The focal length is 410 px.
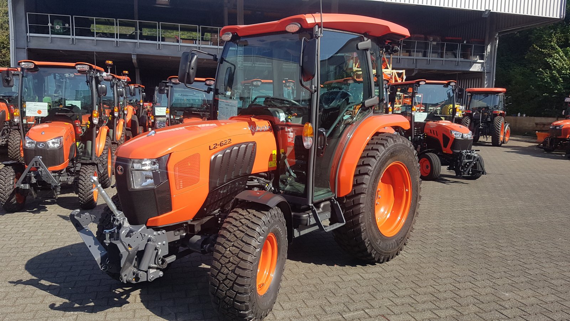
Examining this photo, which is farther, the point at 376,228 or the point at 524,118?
the point at 524,118

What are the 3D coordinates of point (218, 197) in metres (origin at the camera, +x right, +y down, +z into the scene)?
(-0.54, 0.30, 3.32)

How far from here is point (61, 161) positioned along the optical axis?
629 cm

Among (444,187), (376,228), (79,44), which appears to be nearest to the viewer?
(376,228)

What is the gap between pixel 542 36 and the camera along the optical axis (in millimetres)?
27297

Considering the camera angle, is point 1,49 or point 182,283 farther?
point 1,49

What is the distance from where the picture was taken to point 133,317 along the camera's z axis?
3152 mm

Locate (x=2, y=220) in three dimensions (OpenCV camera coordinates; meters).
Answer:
(-3.86, 0.82, 5.65)

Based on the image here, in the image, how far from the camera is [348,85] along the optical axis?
13.4ft

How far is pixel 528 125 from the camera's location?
79.0 feet

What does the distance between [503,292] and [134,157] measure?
11.0 feet

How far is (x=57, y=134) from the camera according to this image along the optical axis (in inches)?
247

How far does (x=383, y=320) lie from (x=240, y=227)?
4.36 feet

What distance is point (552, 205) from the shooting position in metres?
7.22

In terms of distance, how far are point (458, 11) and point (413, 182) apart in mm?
24704

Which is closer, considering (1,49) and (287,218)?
(287,218)

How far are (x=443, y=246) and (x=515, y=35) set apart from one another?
3536cm

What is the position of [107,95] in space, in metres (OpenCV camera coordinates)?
(-4.60, -1.68, 10.73)

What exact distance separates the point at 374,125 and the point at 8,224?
4924 mm

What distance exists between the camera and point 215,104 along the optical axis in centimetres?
416

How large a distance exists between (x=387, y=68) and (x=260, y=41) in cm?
1042

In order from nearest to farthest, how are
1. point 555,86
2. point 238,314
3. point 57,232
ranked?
point 238,314
point 57,232
point 555,86

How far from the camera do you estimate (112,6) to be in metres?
25.6
